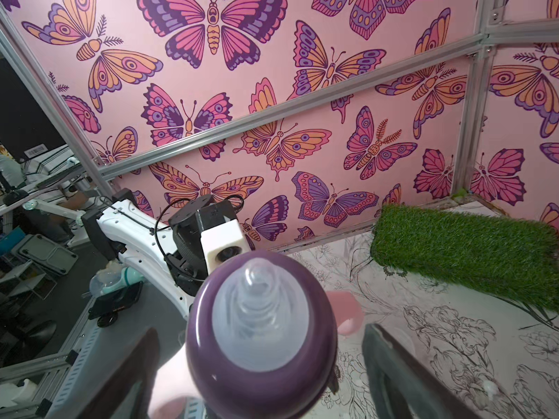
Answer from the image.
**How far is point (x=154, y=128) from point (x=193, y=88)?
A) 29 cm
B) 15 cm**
B)

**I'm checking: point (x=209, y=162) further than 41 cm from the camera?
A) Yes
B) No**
A)

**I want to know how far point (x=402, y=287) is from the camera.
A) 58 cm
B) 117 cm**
A)

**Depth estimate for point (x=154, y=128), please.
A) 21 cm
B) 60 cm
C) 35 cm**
B)

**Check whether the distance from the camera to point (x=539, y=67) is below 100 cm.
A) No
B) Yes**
B)

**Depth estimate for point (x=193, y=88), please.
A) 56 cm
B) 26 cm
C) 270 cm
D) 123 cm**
A)

